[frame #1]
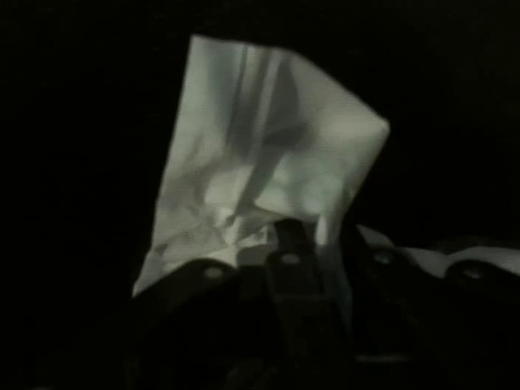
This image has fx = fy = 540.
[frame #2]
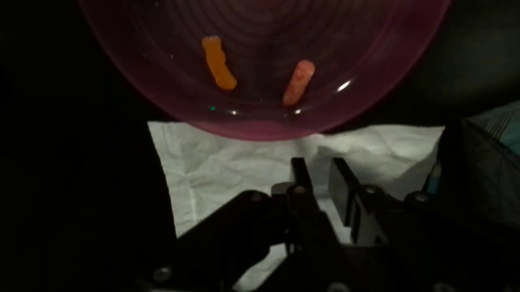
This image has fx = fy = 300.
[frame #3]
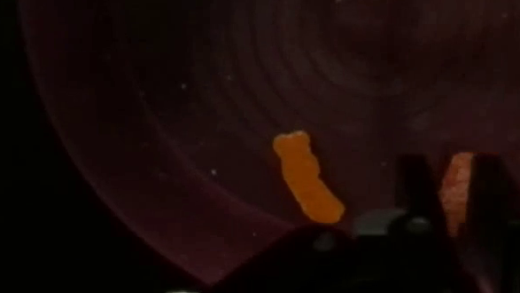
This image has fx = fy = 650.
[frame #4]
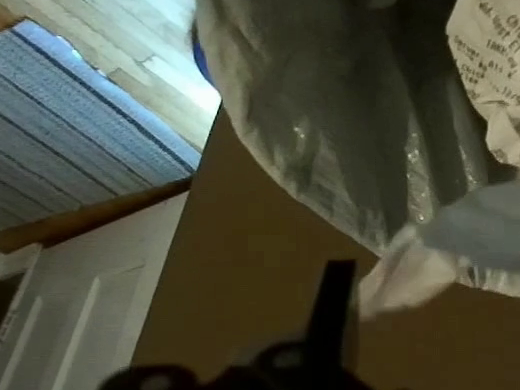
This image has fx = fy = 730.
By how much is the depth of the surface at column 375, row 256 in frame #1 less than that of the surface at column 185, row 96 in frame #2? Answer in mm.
62
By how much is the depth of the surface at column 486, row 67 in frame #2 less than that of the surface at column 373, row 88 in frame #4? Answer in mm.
106
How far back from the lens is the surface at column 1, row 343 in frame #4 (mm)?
2843
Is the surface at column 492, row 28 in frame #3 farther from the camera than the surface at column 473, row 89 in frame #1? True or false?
False
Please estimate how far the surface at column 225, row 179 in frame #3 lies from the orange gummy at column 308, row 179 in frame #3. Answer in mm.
27
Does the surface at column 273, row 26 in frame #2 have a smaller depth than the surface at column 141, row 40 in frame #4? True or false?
True
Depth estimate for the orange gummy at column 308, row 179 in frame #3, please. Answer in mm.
207
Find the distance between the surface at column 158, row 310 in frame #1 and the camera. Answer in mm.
106
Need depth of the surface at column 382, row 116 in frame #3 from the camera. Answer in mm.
198
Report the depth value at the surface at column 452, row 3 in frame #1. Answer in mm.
214
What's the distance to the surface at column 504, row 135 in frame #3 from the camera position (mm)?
194
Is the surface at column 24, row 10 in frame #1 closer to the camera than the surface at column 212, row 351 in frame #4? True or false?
True
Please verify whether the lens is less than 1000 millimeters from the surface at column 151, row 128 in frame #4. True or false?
False
